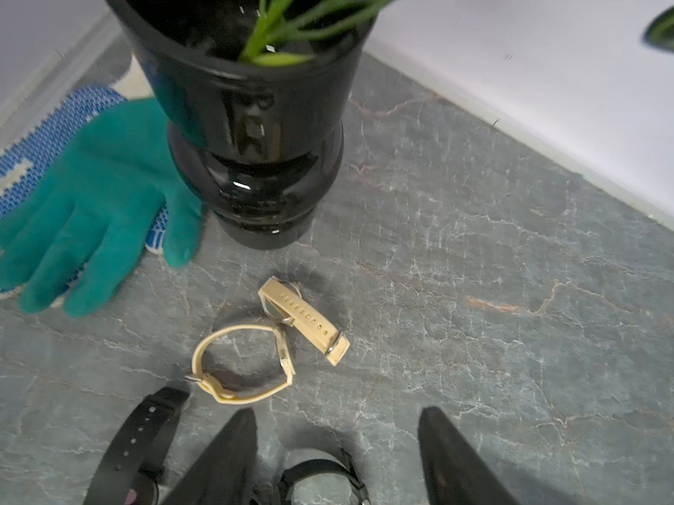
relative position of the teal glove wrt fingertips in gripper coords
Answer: 7.1 in to the left, 0.7 in up, 5.9 in forward
